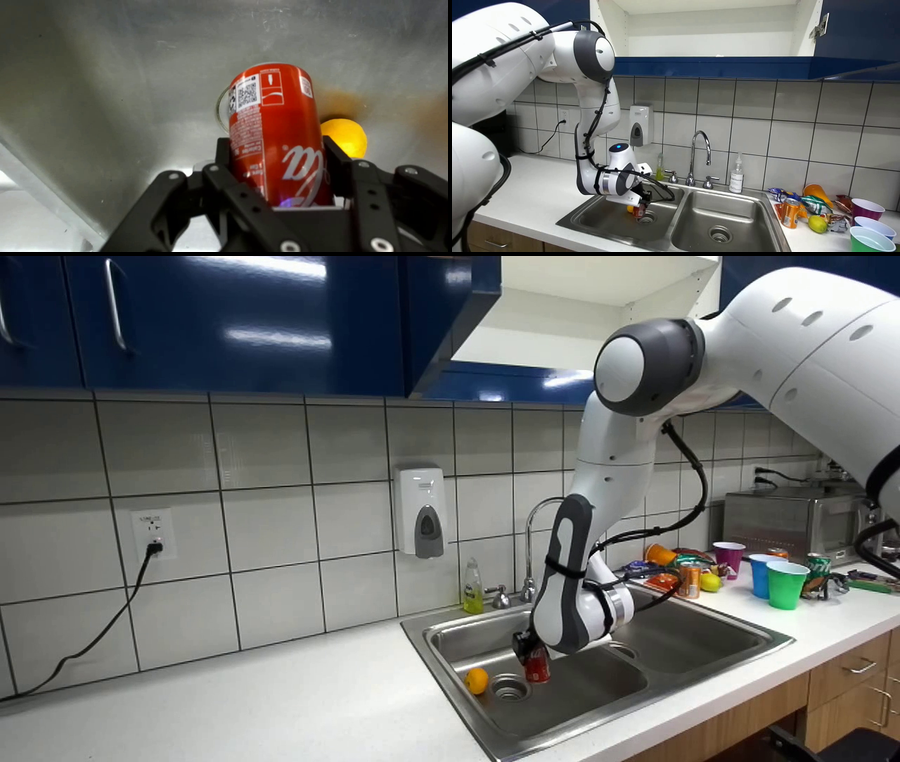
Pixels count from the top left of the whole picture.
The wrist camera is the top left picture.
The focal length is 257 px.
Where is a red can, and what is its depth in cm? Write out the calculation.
Location: (276, 115)
Opposite edges: (230, 145), (320, 130)
Apparent span = sqrt((320 - 230)^2 + (145 - 130)^2) = 91 px
Real span: about 5.1 cm
Depth = focal length * real span / apparent span = 257 * 5.1 / 91 = 14.4 cm
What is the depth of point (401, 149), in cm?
31.6
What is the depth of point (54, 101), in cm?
20.0
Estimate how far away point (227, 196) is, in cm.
9.4
